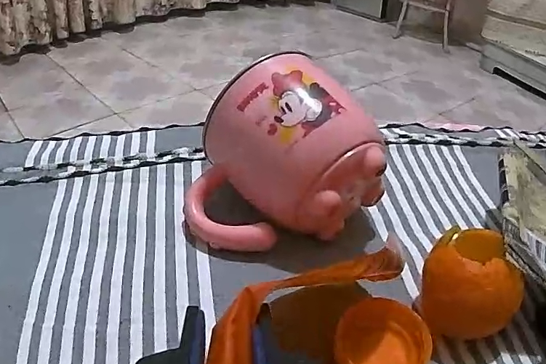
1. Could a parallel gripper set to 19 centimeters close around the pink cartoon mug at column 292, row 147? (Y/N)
Y
